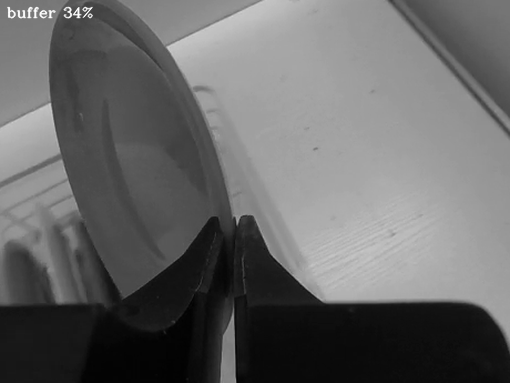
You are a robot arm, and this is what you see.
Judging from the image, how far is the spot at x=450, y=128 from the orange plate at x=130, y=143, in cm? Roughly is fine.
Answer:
44 centimeters.
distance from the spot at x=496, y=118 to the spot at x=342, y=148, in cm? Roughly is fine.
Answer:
19 centimeters.
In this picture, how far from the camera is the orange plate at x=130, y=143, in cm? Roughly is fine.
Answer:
20 centimeters.
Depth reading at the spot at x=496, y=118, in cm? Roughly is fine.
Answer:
52 centimeters.
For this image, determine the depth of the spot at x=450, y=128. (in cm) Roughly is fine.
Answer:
52 centimeters.
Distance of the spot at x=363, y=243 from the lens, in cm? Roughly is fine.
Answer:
49 centimeters.
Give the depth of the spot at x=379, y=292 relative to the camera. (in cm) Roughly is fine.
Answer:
47 centimeters.
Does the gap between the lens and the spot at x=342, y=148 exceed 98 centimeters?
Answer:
No.
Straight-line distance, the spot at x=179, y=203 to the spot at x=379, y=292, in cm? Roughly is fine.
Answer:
34 centimeters.
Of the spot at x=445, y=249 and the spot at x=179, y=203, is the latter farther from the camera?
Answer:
No.
